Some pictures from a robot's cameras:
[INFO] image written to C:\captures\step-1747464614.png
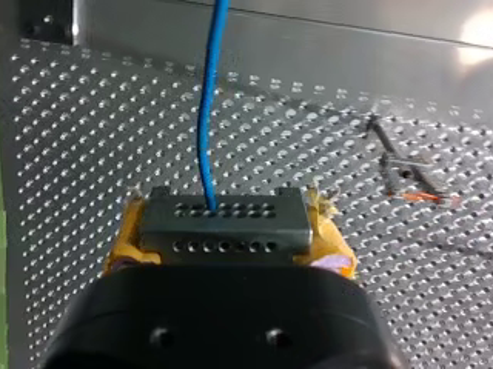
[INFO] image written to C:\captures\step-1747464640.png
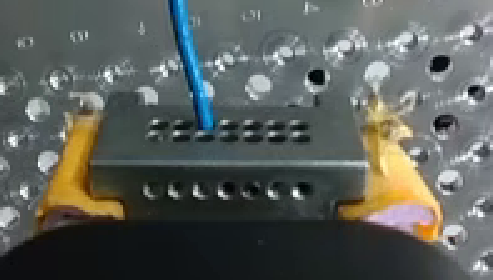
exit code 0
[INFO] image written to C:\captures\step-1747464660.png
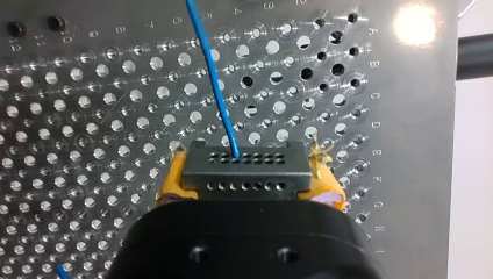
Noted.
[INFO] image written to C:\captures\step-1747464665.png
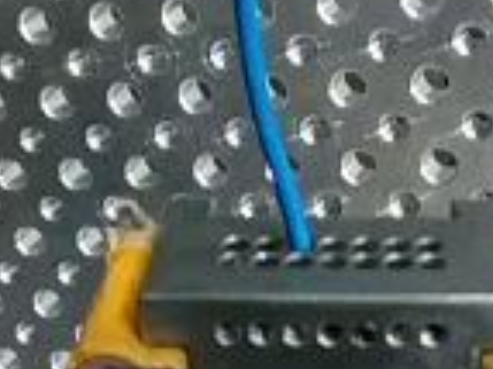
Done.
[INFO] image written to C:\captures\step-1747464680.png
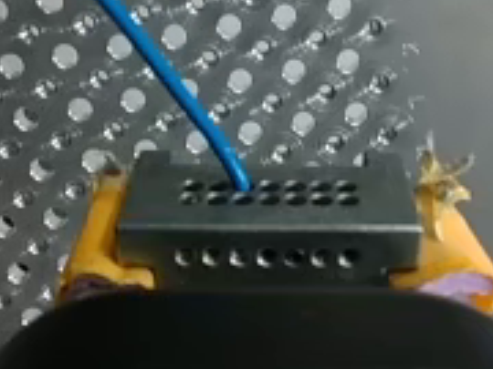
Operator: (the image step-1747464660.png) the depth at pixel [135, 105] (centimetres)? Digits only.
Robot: 27.7
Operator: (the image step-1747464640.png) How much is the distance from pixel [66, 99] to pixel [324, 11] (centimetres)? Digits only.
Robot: 9.9
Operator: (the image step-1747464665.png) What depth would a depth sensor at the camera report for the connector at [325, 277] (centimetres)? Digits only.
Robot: 12.1
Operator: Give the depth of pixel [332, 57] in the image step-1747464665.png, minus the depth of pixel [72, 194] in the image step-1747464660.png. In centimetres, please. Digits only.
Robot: -5.2
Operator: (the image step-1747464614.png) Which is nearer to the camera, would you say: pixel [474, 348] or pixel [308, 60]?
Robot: pixel [308, 60]
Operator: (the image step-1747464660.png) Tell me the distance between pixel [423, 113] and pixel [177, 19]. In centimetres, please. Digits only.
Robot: 18.9
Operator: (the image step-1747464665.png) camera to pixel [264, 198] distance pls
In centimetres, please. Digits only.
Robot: 27.3
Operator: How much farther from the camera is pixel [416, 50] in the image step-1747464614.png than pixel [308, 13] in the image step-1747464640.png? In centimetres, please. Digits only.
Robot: 15.6
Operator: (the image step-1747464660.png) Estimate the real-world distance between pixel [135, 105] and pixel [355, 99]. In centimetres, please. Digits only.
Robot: 16.9
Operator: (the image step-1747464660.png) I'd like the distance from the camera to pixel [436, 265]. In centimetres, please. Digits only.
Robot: 28.8
